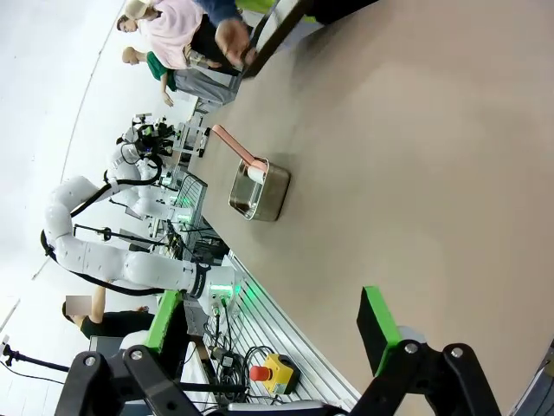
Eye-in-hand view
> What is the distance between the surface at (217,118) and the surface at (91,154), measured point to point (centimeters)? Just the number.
239.4
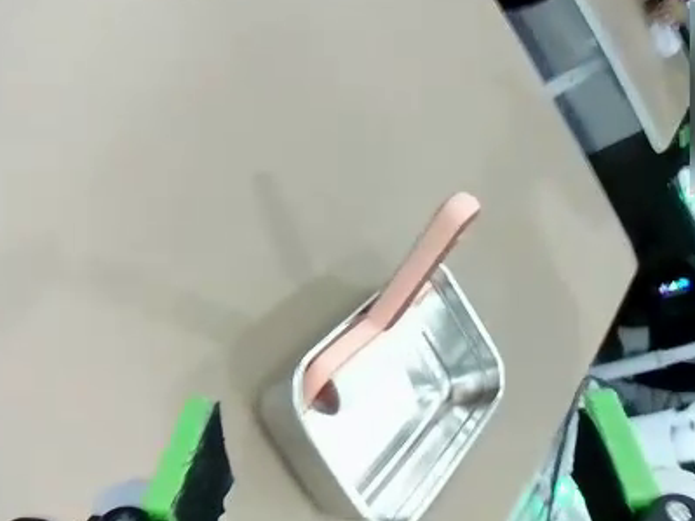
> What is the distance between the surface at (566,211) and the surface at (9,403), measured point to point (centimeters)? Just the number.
67.2
